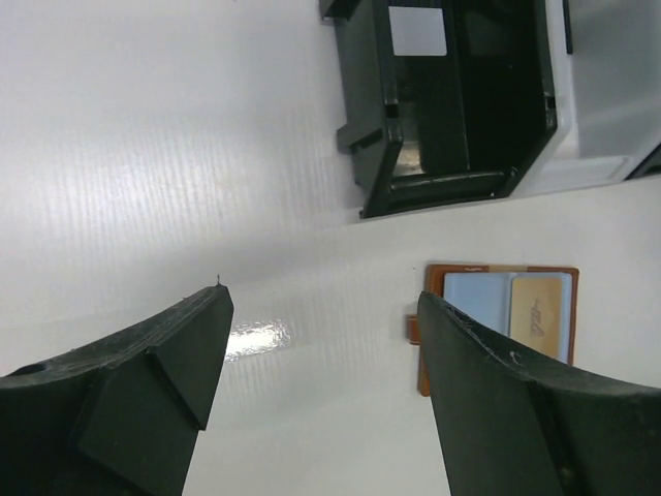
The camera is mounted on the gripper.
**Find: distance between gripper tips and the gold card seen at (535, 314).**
roughly 26.4 cm

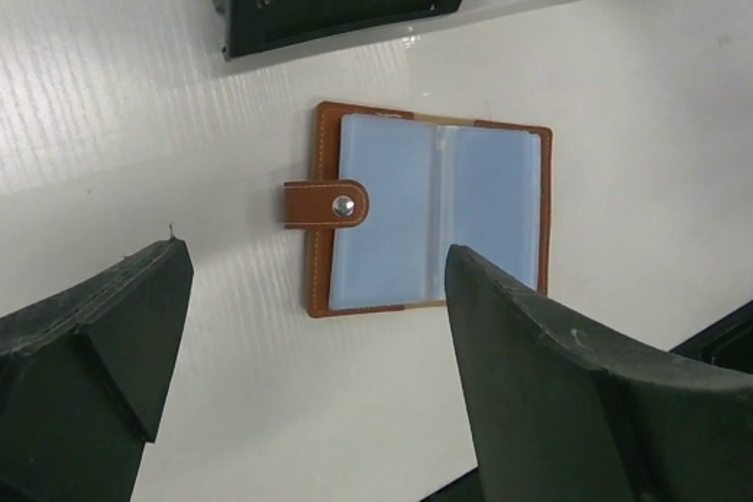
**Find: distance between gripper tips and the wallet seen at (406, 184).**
roughly 14.6 cm

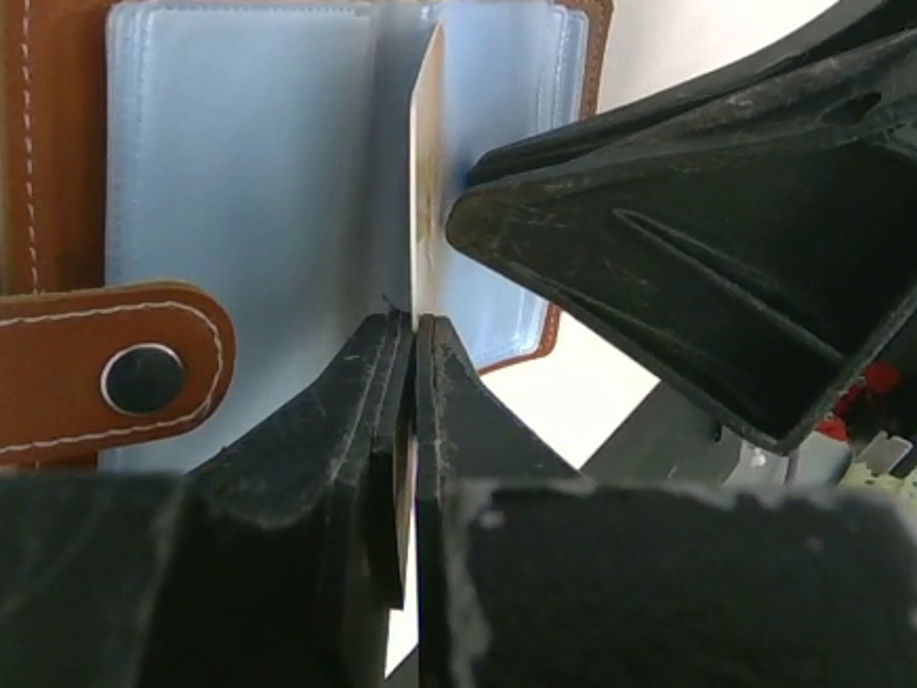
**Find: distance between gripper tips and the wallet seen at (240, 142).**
roughly 4.6 cm

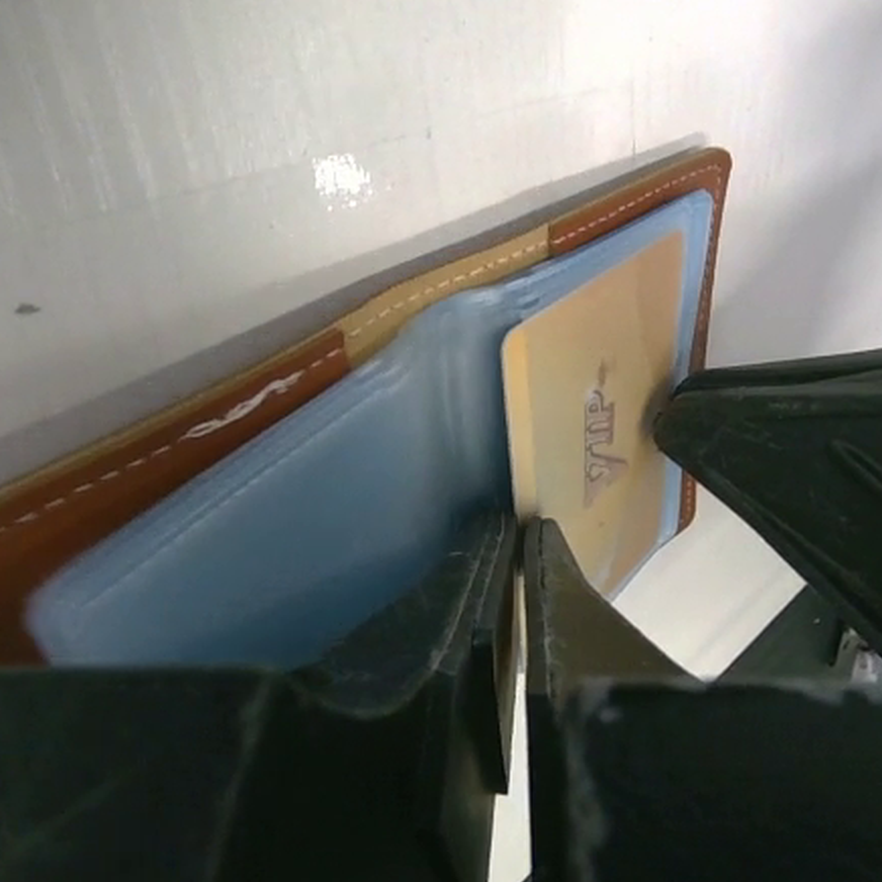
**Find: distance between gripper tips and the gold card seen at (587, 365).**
roughly 3.3 cm

